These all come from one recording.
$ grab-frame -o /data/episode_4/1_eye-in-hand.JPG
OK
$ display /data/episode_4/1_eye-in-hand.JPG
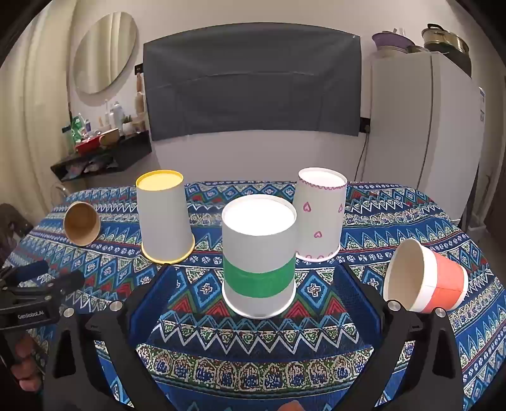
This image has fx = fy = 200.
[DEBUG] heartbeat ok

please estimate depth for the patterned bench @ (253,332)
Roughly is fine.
The estimated depth of the patterned bench @ (253,332) from the camera is 143 millimetres.
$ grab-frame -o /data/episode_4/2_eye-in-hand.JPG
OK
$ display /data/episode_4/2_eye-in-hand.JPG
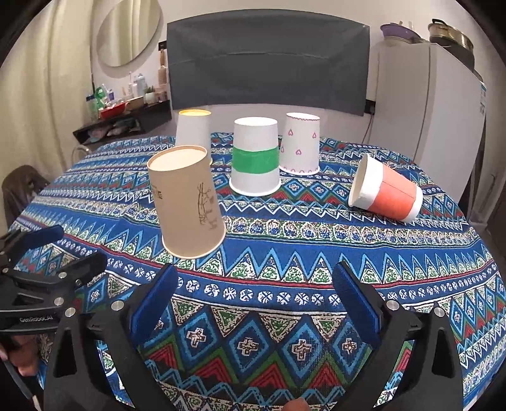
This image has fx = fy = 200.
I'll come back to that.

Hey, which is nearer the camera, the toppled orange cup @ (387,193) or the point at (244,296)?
In the comparison between the toppled orange cup @ (387,193) and the point at (244,296), the closer to the camera is the point at (244,296).
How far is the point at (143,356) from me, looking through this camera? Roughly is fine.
The point at (143,356) has a depth from the camera of 94 millimetres.
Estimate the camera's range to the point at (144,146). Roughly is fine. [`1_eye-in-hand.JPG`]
The point at (144,146) is at a depth of 908 millimetres.
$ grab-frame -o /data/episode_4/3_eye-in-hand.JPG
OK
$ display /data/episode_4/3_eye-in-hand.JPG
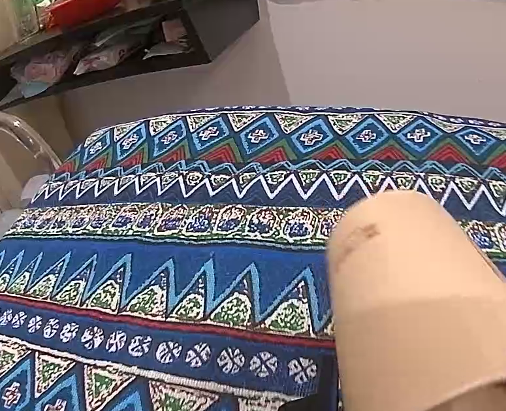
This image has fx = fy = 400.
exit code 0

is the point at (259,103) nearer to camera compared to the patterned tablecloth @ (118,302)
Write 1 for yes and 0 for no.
0
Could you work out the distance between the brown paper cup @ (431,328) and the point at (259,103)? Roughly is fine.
The brown paper cup @ (431,328) and the point at (259,103) are 981 millimetres apart.
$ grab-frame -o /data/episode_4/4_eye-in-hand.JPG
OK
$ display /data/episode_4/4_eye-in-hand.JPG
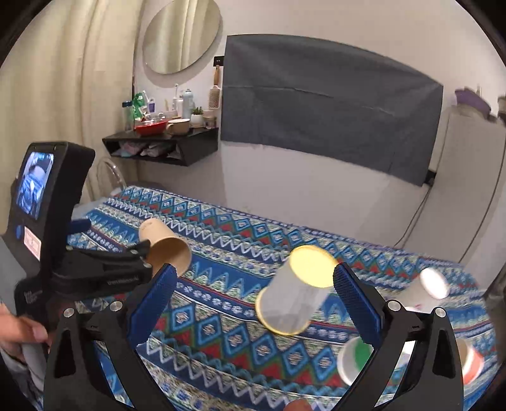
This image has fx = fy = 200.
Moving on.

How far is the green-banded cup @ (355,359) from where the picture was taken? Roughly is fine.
From the viewpoint of this photo, the green-banded cup @ (355,359) is 135 millimetres away.
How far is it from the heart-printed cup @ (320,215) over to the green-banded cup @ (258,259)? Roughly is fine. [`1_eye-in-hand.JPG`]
The segment joining the heart-printed cup @ (320,215) and the green-banded cup @ (258,259) has a length of 93 millimetres.
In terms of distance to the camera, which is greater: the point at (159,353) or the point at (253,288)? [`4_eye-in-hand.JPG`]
Checking the point at (159,353) against the point at (253,288), the farther from the camera turns out to be the point at (253,288).
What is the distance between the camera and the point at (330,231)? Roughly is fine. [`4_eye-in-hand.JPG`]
The distance from the camera to the point at (330,231) comes out to 1056 millimetres.
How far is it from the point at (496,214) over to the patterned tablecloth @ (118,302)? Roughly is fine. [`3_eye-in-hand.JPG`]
Straight-line distance, the point at (496,214) to the patterned tablecloth @ (118,302): 197 millimetres.
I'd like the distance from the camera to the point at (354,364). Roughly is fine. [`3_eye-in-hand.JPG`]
Seen from the camera, the point at (354,364) lies at a depth of 91 millimetres.
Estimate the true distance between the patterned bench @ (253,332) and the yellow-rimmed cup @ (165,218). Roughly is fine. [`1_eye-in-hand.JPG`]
Measured point to point, the patterned bench @ (253,332) and the yellow-rimmed cup @ (165,218) are 138 millimetres apart.
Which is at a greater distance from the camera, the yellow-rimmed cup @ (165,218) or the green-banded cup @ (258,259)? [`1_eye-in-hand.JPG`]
Out of the yellow-rimmed cup @ (165,218) and the green-banded cup @ (258,259), the one further from the camera is the yellow-rimmed cup.
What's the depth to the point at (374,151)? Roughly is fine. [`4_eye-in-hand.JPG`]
Looking through the camera, the point at (374,151) is about 784 millimetres away.
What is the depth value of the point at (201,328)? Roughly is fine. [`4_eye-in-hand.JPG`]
The point at (201,328) has a depth from the camera of 192 millimetres.
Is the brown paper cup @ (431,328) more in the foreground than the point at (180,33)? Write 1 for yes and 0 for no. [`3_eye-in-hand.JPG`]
1
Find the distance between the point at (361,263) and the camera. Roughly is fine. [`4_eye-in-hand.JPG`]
The distance from the camera to the point at (361,263) comes out to 300 millimetres.
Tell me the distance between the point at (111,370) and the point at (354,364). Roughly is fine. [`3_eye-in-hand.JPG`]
The Euclidean distance from the point at (111,370) to the point at (354,364) measures 112 millimetres.
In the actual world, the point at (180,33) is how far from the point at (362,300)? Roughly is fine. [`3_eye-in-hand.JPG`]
As the crow flies, the point at (180,33) to the point at (362,300) is 725 millimetres.
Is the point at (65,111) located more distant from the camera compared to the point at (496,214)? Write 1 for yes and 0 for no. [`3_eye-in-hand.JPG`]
1
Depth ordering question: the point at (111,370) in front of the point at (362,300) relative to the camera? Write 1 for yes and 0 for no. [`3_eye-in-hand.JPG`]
0
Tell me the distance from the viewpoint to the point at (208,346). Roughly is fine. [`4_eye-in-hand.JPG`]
Seen from the camera, the point at (208,346) lies at a depth of 173 millimetres.
